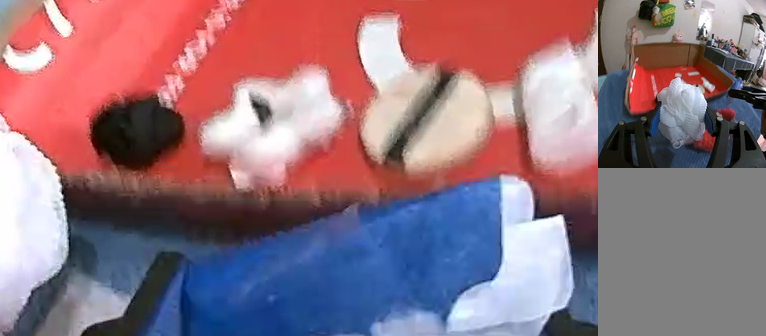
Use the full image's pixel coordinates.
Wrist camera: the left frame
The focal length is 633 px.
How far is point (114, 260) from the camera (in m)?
0.251
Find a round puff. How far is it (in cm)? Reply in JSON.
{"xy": [426, 117], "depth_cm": 24.5}
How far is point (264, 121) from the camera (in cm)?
27.2
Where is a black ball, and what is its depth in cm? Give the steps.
Position in the image: (134, 133)
Edges: (109, 102), (163, 158)
Apparent size = sqrt((163 - 109)^2 + (158 - 102)^2) = 78 px
Physical size ≈ 3.6 cm
Distance = focal length * physical size / apparent size = 633 * 3.6 / 78 = 29.2 cm
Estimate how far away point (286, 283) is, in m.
0.096
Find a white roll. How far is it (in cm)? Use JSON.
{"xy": [565, 108], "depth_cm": 21.7}
